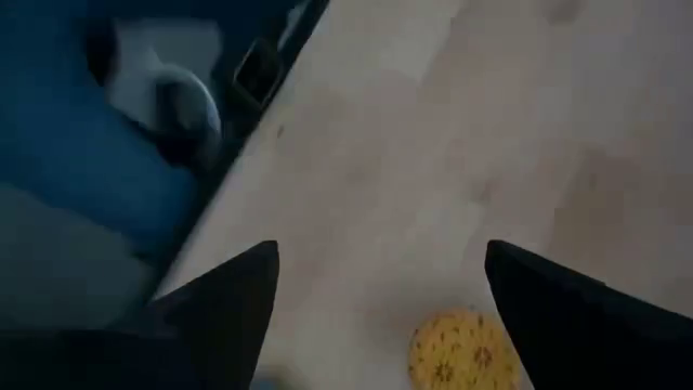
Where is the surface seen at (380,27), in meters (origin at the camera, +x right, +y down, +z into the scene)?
(0.028, -0.152, 0.316)

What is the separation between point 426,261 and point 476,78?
15.3 cm

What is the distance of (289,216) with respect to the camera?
0.929 feet

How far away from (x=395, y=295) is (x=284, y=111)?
0.601 ft

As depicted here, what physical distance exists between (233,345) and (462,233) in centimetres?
20.6

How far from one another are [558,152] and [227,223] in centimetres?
26.1

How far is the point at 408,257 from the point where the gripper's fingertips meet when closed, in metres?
0.151

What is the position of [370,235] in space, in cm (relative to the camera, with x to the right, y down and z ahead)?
(1.6, 2.9, 26.5)

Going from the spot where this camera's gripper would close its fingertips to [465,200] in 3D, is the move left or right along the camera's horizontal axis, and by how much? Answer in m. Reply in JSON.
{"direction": "right", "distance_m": 0.074}

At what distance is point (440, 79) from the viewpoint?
0.949 ft

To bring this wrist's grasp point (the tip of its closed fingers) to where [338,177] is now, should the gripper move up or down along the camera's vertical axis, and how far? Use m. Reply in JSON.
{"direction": "up", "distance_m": 0.034}

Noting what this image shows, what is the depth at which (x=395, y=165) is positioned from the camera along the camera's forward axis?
0.907 feet

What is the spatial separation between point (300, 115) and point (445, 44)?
13.7 centimetres

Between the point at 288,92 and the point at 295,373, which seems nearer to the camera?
the point at 295,373

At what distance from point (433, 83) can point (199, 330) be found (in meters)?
0.274

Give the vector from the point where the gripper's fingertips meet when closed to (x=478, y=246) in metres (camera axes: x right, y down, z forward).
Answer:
(0.080, 0.016, 0.138)

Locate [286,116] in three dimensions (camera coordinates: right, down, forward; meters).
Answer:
(-0.056, -0.071, 0.311)

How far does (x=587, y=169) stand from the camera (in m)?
0.245

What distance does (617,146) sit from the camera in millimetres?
245

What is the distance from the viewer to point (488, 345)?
9.00 inches

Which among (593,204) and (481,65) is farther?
(481,65)

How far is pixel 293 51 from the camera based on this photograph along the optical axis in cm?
32.1

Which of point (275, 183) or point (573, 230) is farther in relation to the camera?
point (275, 183)

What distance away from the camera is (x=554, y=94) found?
265mm

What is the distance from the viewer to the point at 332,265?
265mm
